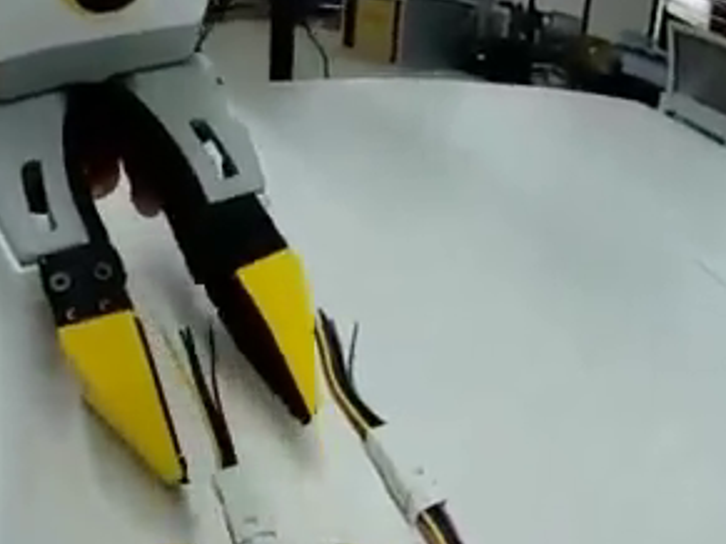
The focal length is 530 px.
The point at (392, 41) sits 437 centimeters from the camera.
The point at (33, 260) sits 13 centimeters from the camera.
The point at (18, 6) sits 11 centimeters from the camera.
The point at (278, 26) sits 70 centimeters from the camera.
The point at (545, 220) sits 34 centimeters from the camera.
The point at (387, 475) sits 16 centimeters from the camera.
